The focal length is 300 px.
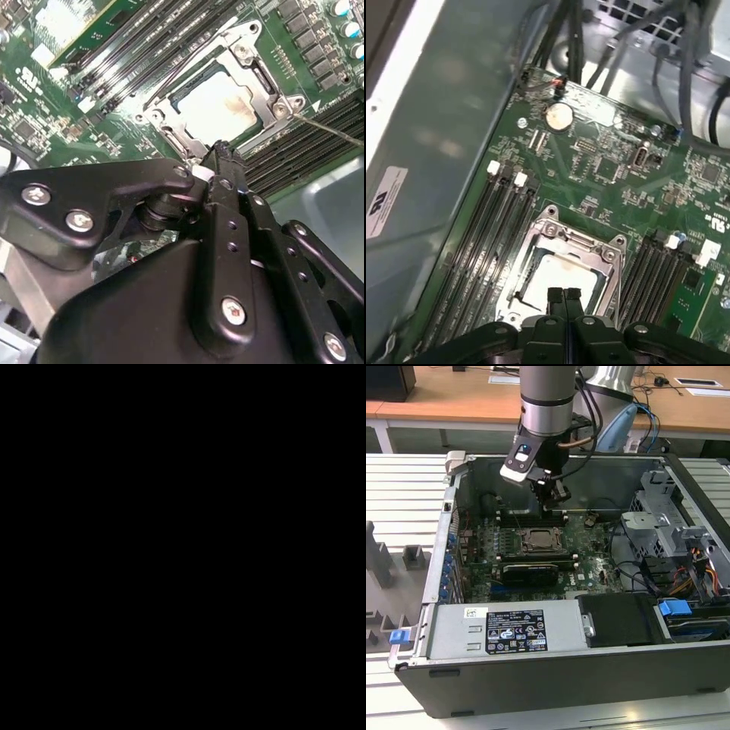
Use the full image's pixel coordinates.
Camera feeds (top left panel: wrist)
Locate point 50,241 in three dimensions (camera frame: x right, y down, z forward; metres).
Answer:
(-0.028, 0.013, 0.066)

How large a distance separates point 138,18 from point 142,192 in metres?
0.128

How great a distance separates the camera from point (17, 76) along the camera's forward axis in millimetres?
205

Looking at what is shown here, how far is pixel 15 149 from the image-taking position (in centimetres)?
22.9

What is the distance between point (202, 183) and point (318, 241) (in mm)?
50

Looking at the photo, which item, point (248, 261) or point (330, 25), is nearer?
point (248, 261)

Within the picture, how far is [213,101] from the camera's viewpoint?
7.64 inches

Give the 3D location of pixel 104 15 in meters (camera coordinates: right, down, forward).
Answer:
(-0.039, -0.084, 0.153)

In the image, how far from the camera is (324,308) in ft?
0.240

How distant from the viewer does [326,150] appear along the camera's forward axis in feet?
0.694

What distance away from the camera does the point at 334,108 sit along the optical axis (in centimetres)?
19.5

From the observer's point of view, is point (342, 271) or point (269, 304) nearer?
point (269, 304)

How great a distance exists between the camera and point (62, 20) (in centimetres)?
18.4

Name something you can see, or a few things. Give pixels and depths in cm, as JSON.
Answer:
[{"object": "silvery cpu cover", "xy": [253, 65], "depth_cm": 18.5}]

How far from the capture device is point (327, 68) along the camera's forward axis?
178 mm

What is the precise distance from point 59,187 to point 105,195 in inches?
0.45

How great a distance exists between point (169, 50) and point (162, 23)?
0.60 inches

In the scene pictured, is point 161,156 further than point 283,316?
Yes
